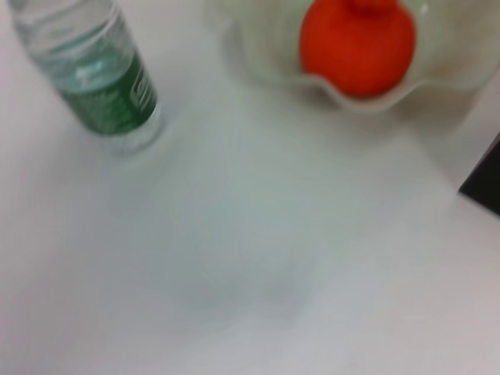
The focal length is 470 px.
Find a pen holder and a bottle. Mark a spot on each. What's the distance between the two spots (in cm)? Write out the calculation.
Pen holder: pixel (484, 180), depth ≈ 29.8 cm
Bottle: pixel (101, 77), depth ≈ 27.9 cm
Difference across the image ≈ 24.1 cm
Depth difference = 29.8 - 27.9 = 1.9 cm
Distance = √(difference across the image² + depth difference²) = √(24.1² + 1.9²) = 24.2 cm
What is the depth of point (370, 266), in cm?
31.3
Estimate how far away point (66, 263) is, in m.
0.33
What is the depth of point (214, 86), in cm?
37.9
